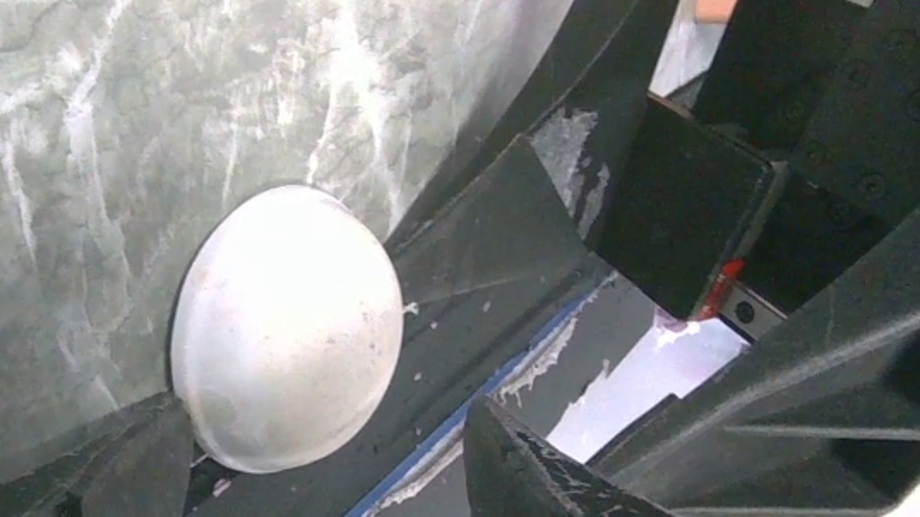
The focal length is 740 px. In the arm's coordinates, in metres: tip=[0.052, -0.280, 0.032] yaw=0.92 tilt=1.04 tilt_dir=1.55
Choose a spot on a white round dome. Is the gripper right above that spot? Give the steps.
White round dome: pixel (292, 309)
Spot straight below the gripper: (308, 403)
Offset right in the image ~ -0.002 m
Offset up in the image ~ 0.020 m
Image right, in the arm's axes = (cos(yaw), sin(yaw)) = (cos(0.92), sin(0.92)) = (0.606, 0.796)
Image up, in the arm's axes = (-sin(yaw), cos(yaw)) = (-0.796, 0.606)
Move = offset right * image right + offset up * image up = -0.002 * (0.606, 0.796) + 0.020 * (-0.796, 0.606) = (-0.017, 0.011) m
Target = tip + move = (0.052, -0.280) + (-0.017, 0.011) = (0.035, -0.269) m
Length of the move = sqrt((-0.017)**2 + 0.011**2) = 0.02025 m
Lined up (within 0.02 m)? 0.02025 >= 0.02, so no
